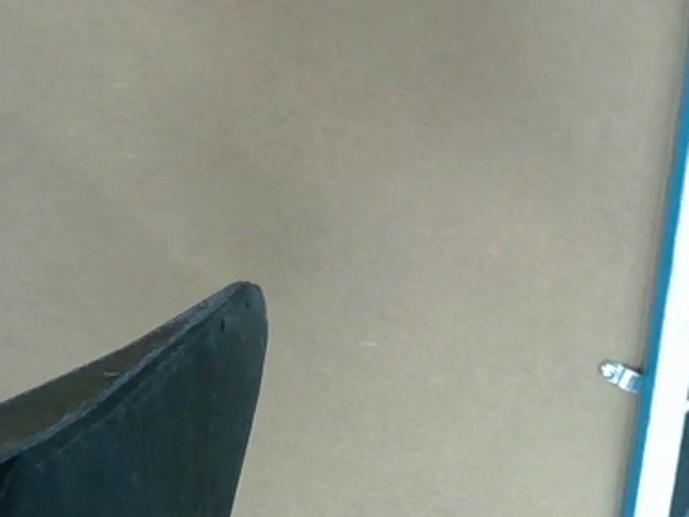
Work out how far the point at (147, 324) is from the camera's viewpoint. 30.5 centimetres
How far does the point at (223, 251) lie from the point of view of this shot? 30.1 centimetres
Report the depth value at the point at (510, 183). 30.3 centimetres
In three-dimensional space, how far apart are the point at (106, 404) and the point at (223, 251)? 20.7 centimetres
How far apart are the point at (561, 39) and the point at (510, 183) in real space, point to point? 6.0 centimetres
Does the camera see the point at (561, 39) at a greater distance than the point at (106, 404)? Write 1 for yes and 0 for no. 1
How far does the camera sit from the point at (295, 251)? 30.3 centimetres
